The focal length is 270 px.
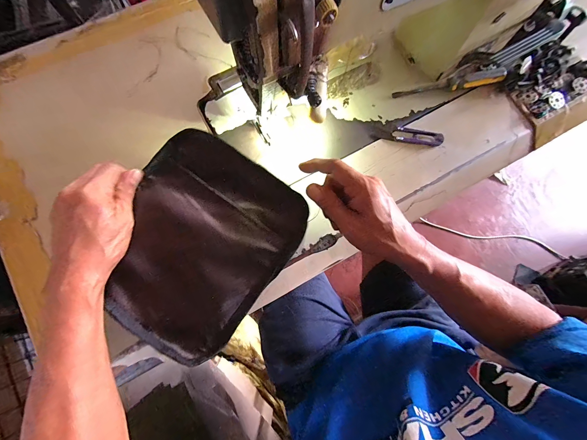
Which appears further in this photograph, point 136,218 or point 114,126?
point 114,126

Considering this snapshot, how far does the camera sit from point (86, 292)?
0.236 meters

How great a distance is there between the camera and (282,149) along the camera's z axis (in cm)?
38.6

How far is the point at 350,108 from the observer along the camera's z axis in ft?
1.326

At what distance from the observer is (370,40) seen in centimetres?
42.4

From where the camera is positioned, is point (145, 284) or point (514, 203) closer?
point (145, 284)

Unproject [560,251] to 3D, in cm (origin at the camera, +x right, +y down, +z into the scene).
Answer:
(130.3, 15.5, 129.5)

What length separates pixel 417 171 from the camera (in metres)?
0.384

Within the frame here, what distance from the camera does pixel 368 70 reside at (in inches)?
16.58

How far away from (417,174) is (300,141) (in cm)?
17.6

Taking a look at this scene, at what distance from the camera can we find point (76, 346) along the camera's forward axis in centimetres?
22.8

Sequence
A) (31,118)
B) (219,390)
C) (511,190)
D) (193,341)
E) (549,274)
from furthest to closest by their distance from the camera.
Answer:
1. (511,190)
2. (549,274)
3. (219,390)
4. (31,118)
5. (193,341)

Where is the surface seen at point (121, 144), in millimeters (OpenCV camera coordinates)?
(-253, -111, 391)

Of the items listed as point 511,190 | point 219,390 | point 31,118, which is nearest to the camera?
point 31,118

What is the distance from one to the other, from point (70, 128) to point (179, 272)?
0.300 meters

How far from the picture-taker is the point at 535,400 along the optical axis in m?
0.230

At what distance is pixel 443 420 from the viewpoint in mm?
257

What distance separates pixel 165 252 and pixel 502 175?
1.469 m

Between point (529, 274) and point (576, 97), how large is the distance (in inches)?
38.96

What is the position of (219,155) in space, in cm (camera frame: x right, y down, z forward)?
(-8.5, -7.4, 30.6)

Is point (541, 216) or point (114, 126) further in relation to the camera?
point (541, 216)

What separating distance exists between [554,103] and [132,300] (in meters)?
0.638

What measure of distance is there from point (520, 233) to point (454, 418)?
126.9 cm
